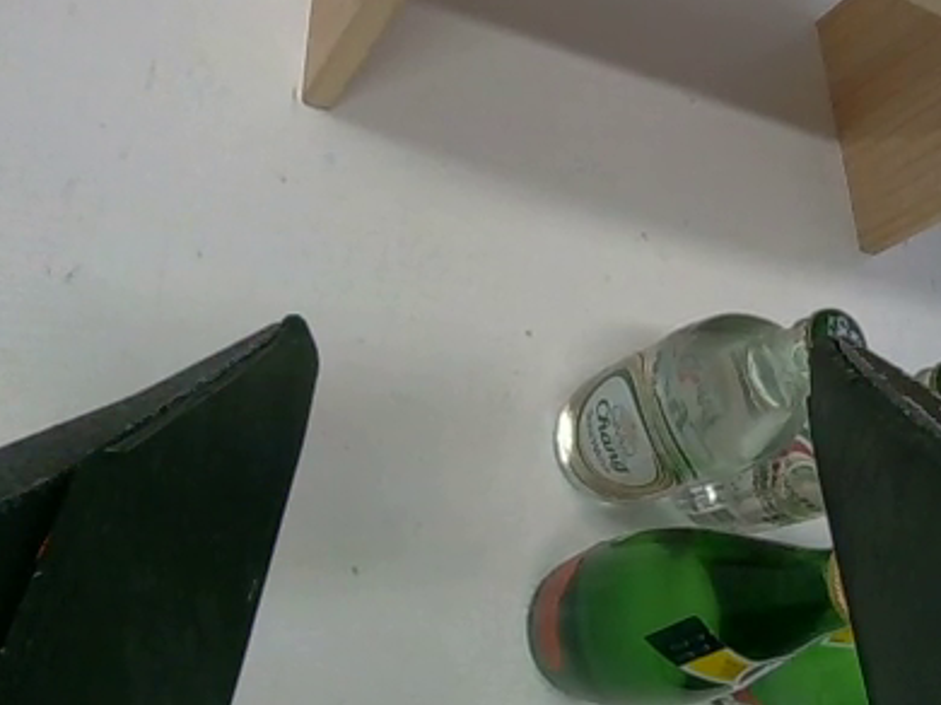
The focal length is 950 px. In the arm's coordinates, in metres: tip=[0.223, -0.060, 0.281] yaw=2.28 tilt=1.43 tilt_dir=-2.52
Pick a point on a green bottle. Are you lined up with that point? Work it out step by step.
Green bottle: at (671, 619)
Going straight down, the gripper lands at: (188, 590)
Error right in the picture ~ 0.145 m
Error up in the picture ~ -0.007 m
Picture right, in the arm's axes = (cos(yaw), sin(yaw)) = (cos(2.28), sin(2.28)) = (-0.651, 0.759)
Picture up, in the arm's axes = (-sin(yaw), cos(yaw)) = (-0.759, -0.651)
Move = error right * picture right + error up * picture up = 0.145 * (-0.651, 0.759) + (-0.007) * (-0.759, -0.651) = (-0.089, 0.115) m
New position = tip + move = (0.223, -0.060) + (-0.089, 0.115) = (0.134, 0.055) m
Distance to move = sqrt((-0.089)**2 + 0.115**2) = 0.145 m
Lined up (within 0.02 m)? 0.145 >= 0.02, so no
